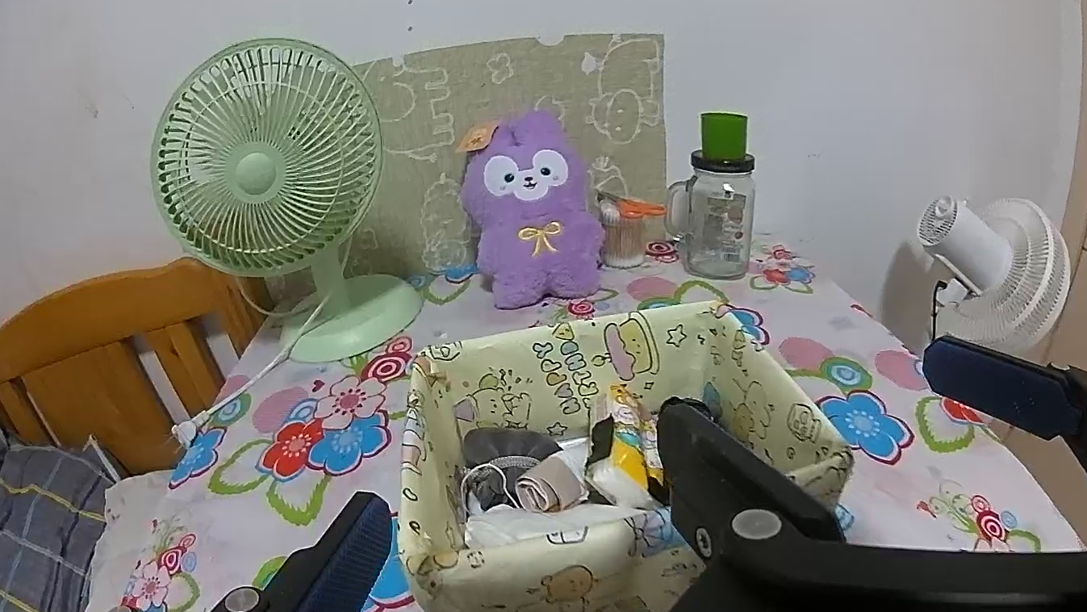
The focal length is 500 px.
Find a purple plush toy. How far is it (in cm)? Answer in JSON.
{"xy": [525, 184], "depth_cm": 49.4}
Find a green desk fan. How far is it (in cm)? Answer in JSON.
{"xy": [265, 152], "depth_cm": 30.9}
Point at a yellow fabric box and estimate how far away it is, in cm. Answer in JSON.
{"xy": [610, 578], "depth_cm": 18.0}
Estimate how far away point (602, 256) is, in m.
0.59
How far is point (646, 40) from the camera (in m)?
0.51
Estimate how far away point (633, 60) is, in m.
0.52
